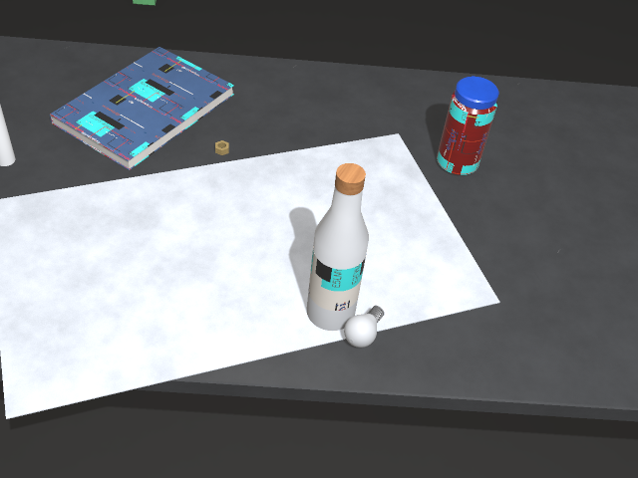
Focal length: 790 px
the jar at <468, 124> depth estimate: 1078 mm
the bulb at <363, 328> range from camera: 907 mm
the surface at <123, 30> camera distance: 2505 mm
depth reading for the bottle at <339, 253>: 843 mm
